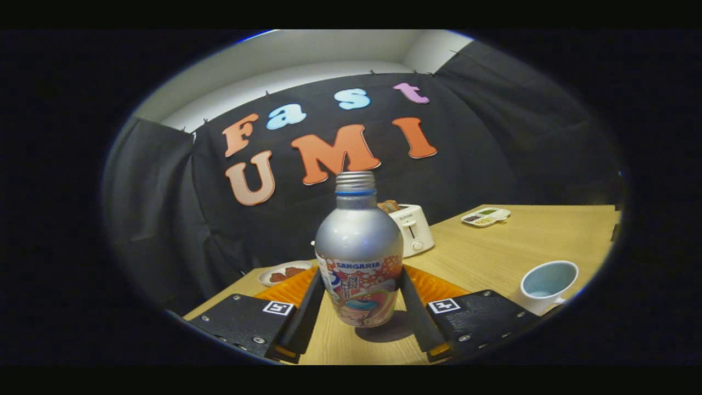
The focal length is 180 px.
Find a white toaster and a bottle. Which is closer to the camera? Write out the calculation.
White toaster: at (410, 220), depth ≈ 45.4 cm
Bottle: at (359, 235), depth ≈ 10.4 cm
Depths: 10.4 < 45.4
Closer: bottle
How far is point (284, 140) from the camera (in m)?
0.79
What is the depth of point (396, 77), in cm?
78.0
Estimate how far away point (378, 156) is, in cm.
80.0
